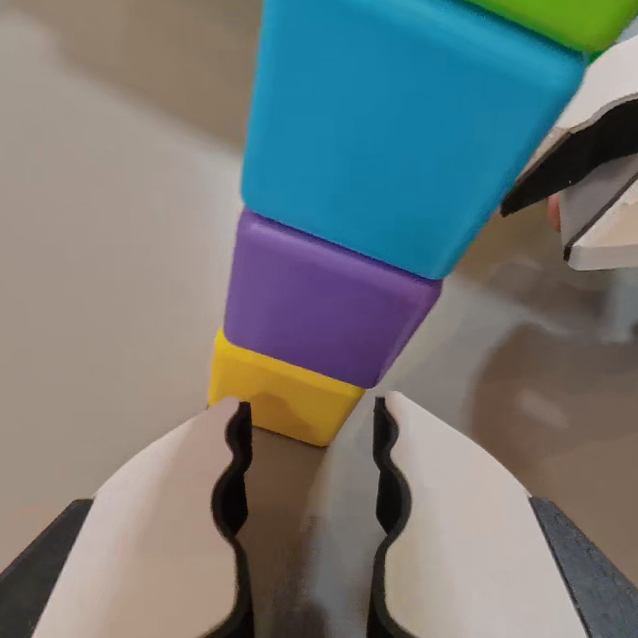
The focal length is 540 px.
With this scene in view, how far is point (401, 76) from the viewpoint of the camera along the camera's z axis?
7.8cm

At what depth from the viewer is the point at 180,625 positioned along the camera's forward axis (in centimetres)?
6.4

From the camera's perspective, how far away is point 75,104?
234mm

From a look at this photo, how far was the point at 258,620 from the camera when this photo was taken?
0.136 metres

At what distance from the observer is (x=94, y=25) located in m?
0.263

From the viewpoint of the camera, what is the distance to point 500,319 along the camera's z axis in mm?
225

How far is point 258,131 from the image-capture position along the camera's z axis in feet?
0.292

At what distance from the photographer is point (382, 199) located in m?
0.092

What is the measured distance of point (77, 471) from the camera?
0.150 m
